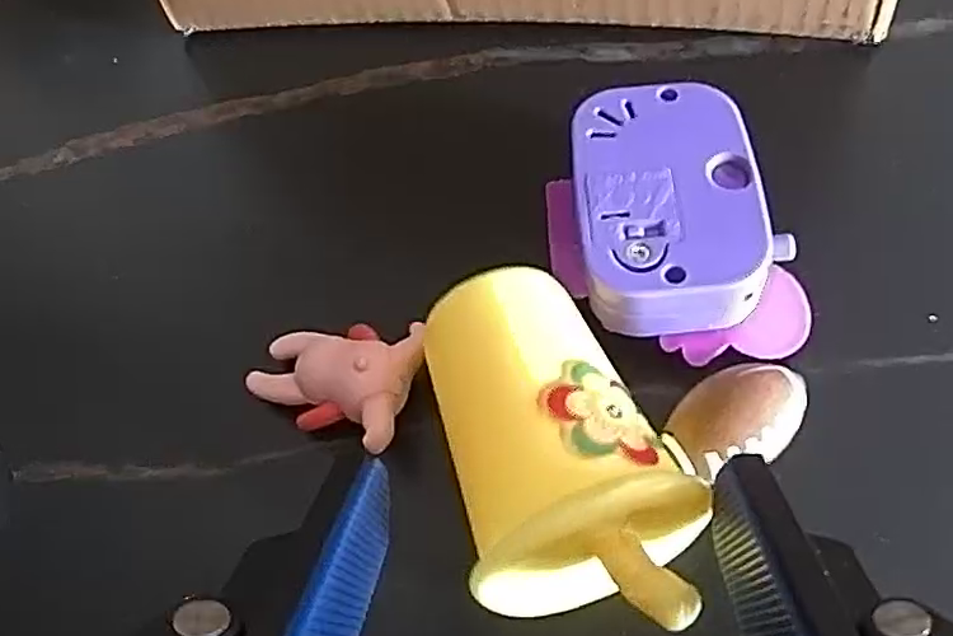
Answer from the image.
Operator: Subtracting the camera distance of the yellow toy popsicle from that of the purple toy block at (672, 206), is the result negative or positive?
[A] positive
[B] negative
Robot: [A]
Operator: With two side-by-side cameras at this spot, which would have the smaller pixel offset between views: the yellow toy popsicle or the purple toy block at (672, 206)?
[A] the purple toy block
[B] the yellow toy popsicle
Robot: [A]
